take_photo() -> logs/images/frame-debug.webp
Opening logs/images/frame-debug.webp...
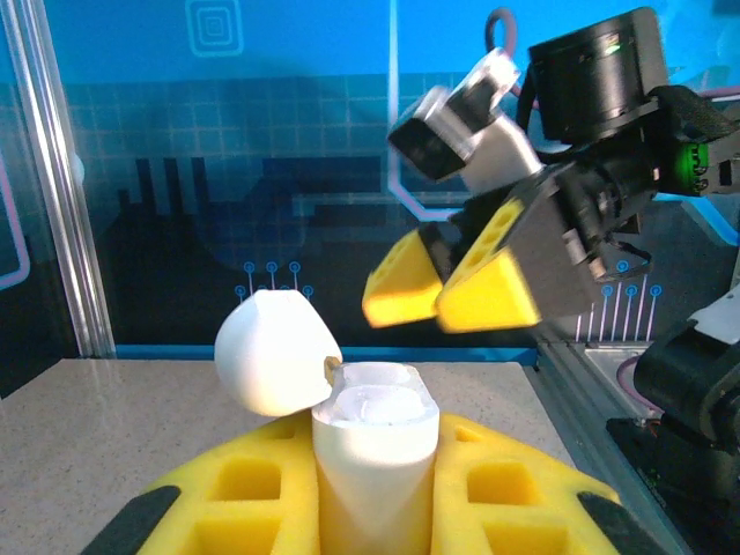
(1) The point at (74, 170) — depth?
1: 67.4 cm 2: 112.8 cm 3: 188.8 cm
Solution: 1
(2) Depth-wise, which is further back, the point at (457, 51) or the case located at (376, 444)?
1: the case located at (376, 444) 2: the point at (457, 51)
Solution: 2
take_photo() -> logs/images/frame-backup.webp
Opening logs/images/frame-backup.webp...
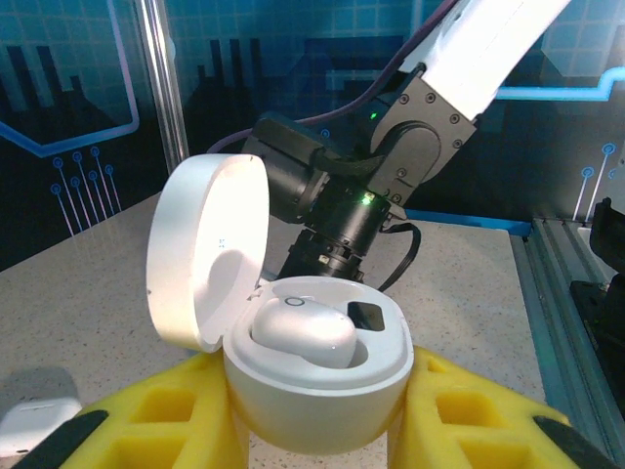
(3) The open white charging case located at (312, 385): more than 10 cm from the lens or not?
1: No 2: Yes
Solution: 1
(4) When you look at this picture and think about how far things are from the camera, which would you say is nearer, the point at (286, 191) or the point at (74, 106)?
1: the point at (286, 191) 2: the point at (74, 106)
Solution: 1
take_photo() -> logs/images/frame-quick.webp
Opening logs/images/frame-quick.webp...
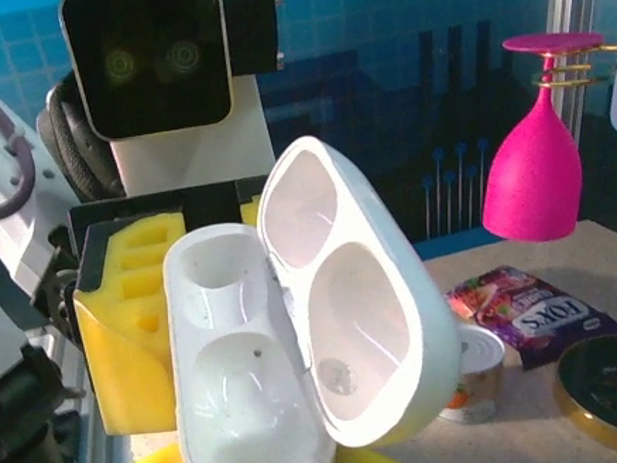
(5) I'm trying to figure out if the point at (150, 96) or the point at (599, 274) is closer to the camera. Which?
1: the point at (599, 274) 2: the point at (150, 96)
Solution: 2
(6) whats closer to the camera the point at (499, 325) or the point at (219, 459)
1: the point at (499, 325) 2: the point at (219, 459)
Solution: 2
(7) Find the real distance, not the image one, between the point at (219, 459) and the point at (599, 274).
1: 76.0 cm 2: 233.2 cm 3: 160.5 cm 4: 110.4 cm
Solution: 1
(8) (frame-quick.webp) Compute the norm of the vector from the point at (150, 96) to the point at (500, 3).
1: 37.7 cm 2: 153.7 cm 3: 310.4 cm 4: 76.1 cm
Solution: 4
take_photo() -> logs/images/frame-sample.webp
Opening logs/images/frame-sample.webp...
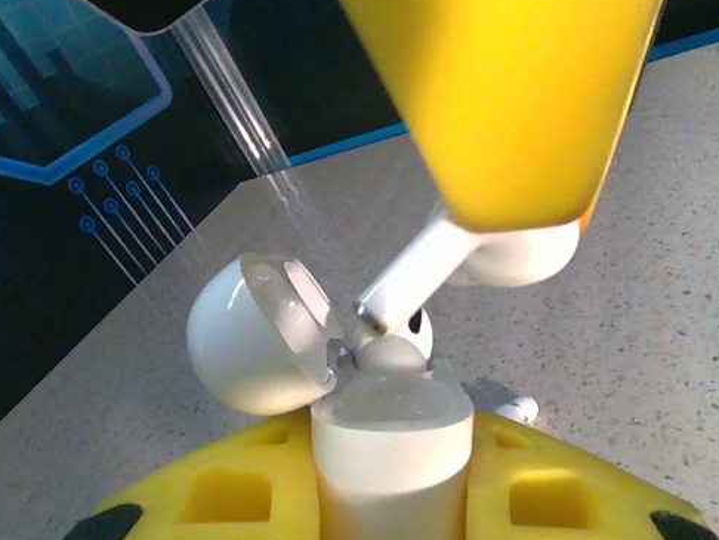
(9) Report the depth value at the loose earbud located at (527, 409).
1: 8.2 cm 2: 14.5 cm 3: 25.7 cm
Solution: 3
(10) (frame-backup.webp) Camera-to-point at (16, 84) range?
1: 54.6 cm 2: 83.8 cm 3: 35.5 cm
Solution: 1
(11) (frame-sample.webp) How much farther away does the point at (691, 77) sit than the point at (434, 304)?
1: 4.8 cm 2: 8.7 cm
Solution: 2
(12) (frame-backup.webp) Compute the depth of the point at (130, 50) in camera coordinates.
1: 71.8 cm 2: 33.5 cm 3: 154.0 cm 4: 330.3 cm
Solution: 1
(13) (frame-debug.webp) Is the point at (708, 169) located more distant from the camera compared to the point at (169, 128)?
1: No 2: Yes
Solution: 1
